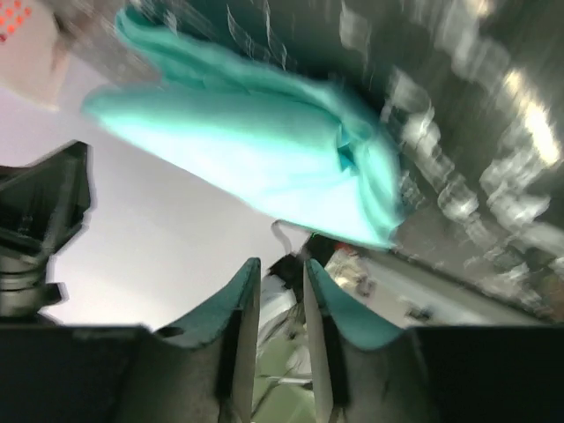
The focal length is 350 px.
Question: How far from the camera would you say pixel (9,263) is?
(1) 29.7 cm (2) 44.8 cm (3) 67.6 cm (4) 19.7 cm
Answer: 1

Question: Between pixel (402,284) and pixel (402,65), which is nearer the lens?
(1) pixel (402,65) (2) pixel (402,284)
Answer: 1

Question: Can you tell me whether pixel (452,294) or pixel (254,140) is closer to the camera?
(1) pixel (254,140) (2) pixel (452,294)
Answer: 1

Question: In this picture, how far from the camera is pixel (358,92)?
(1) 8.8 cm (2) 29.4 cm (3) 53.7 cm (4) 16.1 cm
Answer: 4

